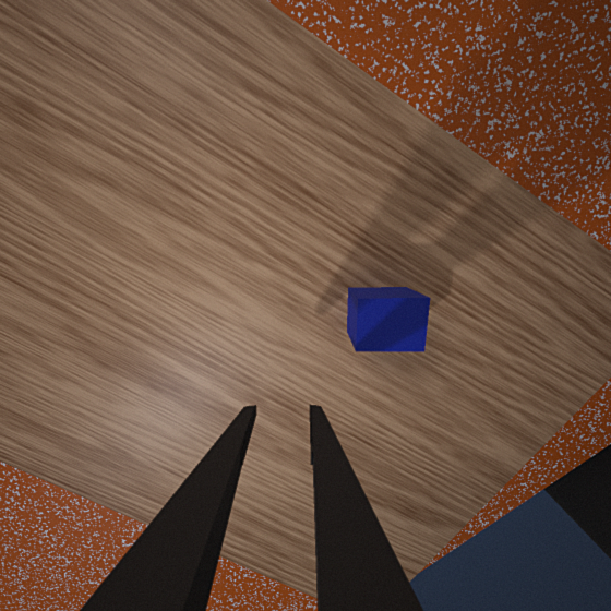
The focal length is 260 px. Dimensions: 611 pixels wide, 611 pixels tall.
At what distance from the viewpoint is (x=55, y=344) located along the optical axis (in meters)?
0.156

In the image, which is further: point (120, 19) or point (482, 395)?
point (482, 395)

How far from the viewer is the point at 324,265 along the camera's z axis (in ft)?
0.470

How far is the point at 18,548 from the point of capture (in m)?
0.196

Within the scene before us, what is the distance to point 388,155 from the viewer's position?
130mm

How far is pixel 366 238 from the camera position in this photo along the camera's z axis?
140 mm

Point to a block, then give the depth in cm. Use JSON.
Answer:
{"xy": [386, 319], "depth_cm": 12.0}

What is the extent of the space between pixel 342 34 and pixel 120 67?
105mm

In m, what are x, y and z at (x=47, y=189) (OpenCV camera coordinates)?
(-0.135, -0.061, 0.135)

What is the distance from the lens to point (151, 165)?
0.132 metres

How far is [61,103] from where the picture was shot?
12.6 centimetres

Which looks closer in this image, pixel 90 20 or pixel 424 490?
pixel 90 20

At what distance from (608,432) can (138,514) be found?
32.6cm

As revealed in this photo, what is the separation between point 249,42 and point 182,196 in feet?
0.253

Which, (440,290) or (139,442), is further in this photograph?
(139,442)

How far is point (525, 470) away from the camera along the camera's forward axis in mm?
175

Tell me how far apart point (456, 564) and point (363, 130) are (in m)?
1.931

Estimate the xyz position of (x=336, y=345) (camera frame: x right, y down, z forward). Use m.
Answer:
(0.019, 0.024, 0.154)
